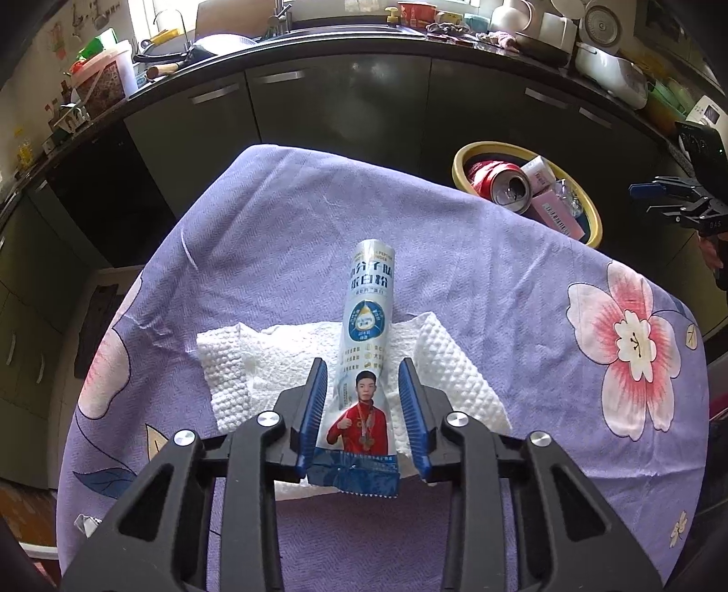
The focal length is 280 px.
<question>Find the crumpled white paper towel. Give the pixel, then the depth in inches.</question>
<answer><282, 364>, 5.3 inches</answer>
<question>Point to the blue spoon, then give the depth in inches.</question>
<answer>I can't tell, because I don't see any blue spoon.</answer>
<question>Depth check: which is nearer the camera, the spot at pixel <371, 237> or the spot at pixel <154, 473>?</question>
<answer>the spot at pixel <154, 473></answer>
<question>Distance between the spot at pixel <382, 539> and the spot at pixel <180, 436> please</question>
<answer>4.1 inches</answer>
<question>Locate a purple flowered tablecloth with one point.</question>
<answer><478, 283></answer>
